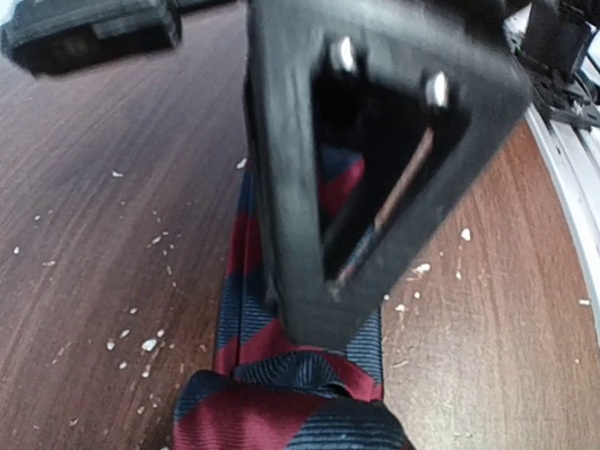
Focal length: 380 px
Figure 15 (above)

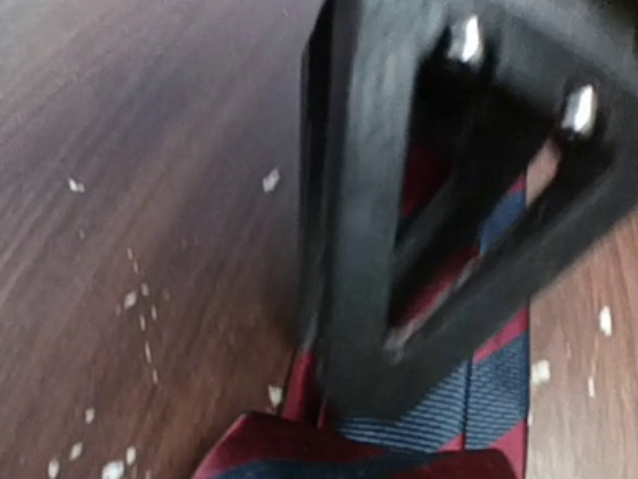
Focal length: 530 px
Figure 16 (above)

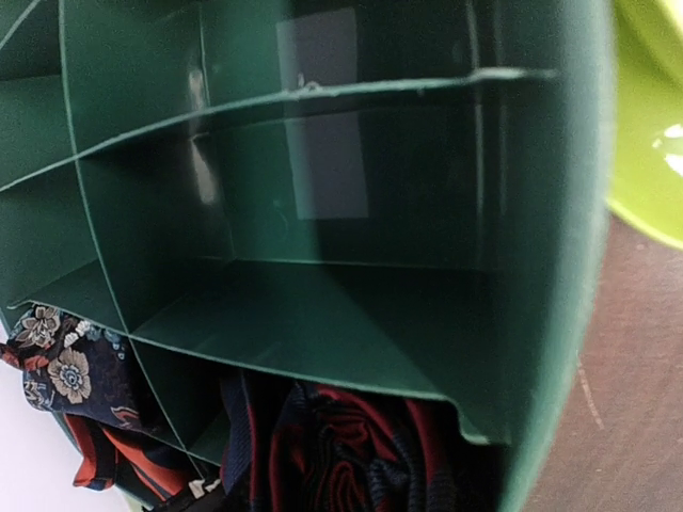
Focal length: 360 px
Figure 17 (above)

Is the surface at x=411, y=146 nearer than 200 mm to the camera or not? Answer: Yes
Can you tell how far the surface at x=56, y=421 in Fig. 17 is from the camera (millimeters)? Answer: I'd say 228 mm.
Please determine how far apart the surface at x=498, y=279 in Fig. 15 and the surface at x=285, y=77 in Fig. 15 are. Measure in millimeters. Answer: Roughly 134 mm in a straight line.
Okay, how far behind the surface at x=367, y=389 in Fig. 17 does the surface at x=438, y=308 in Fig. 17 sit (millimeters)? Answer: Looks like 27 mm.
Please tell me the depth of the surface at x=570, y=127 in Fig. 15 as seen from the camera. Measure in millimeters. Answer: 246 mm from the camera.
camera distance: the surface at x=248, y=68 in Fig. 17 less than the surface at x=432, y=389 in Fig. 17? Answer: No
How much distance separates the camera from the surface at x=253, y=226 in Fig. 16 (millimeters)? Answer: About 163 mm.
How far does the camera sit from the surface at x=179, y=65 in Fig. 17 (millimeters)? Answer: Its depth is about 110 mm.
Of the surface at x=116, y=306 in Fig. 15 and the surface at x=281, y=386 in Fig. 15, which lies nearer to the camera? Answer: I'd say the surface at x=281, y=386 in Fig. 15.
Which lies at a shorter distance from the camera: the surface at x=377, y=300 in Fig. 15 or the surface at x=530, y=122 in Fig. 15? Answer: The nearer one is the surface at x=377, y=300 in Fig. 15.
